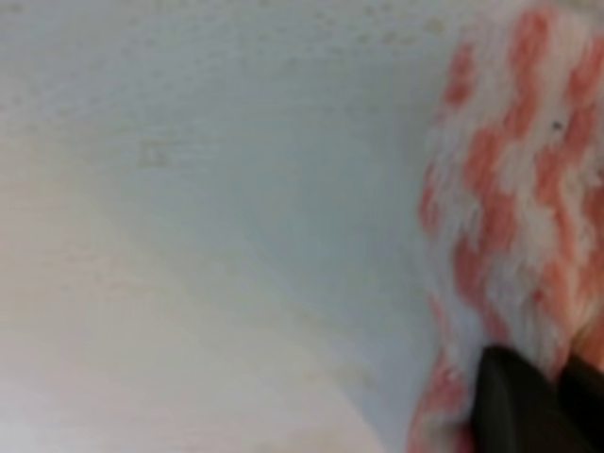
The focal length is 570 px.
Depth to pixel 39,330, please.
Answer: The z-distance from the camera to pixel 39,330 is 13.7 centimeters.
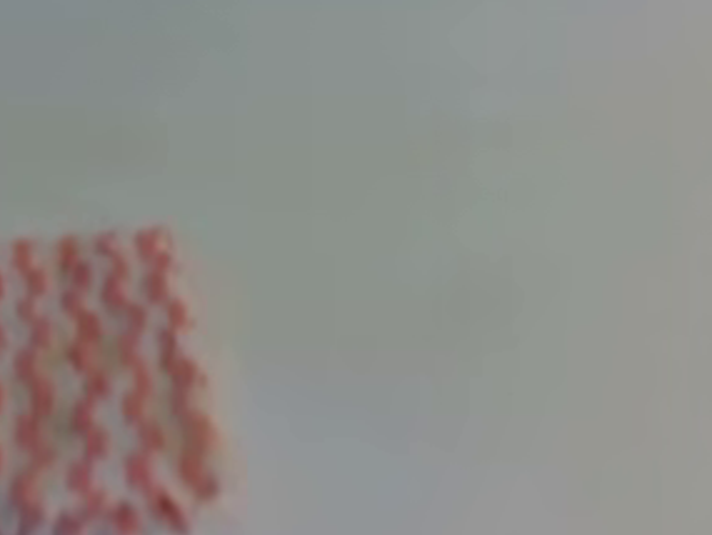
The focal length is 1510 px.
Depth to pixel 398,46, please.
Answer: The z-distance from the camera to pixel 398,46 is 56.6 centimeters.
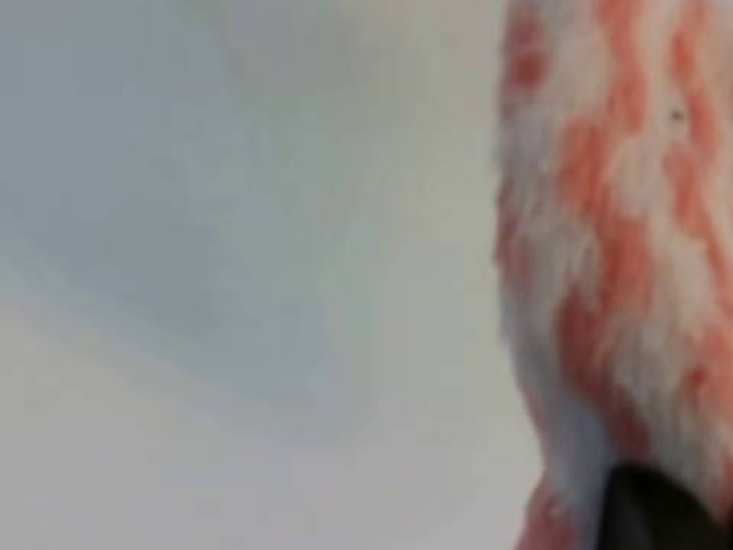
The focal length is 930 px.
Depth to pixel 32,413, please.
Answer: The z-distance from the camera to pixel 32,413 is 26.5 centimeters.
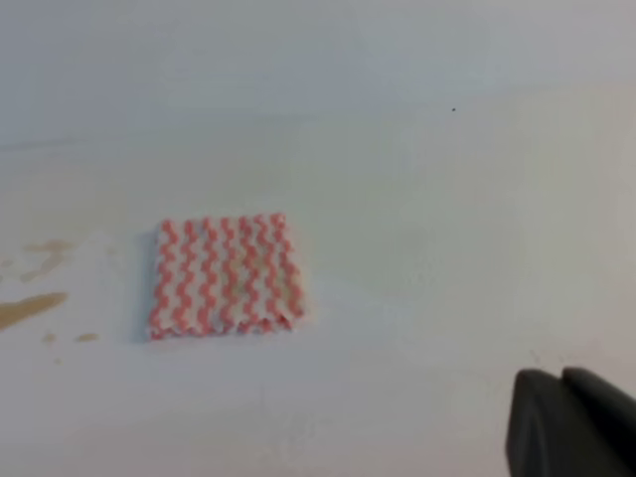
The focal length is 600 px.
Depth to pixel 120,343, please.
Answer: The z-distance from the camera to pixel 120,343 is 35.7 centimeters.
